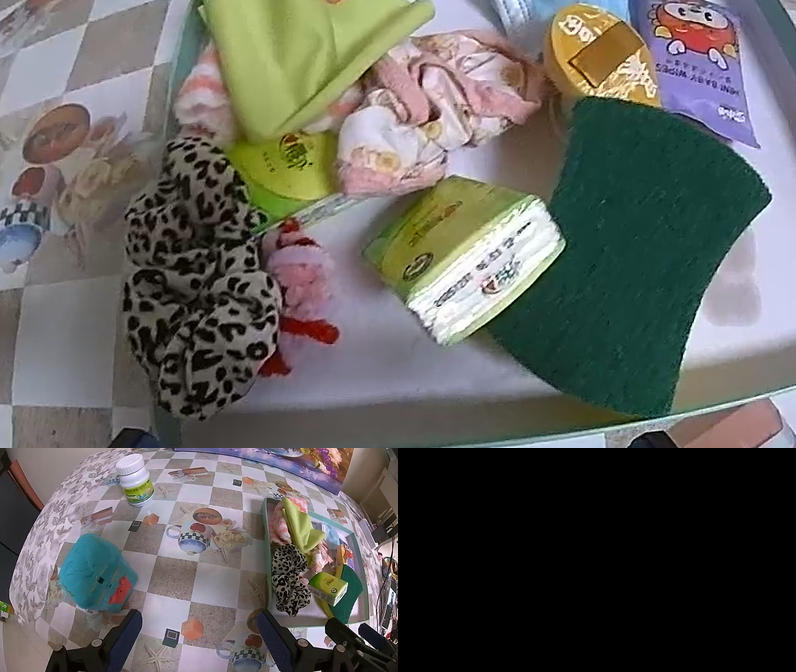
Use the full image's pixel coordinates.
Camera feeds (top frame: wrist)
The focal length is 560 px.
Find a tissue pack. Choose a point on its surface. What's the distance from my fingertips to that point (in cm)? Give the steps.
Where the fingertips would meet: at (392, 423), depth ~ 12.9 cm
Tissue pack: at (465, 258), depth ~ 14.8 cm
Forward = object depth - fingertip depth = 14.8 - 12.9 = 1.9 cm
Right of the fingertips ~ 2.0 cm
Down from the fingertips ~ -4.0 cm
Total distance = sqrt(forward**2 + right**2 + down**2) = sqrt(1.9**2 + 2.0**2 + (-4.0)**2) = 4.9 cm
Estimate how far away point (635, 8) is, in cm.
22.5
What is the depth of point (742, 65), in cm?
22.3
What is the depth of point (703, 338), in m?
0.190
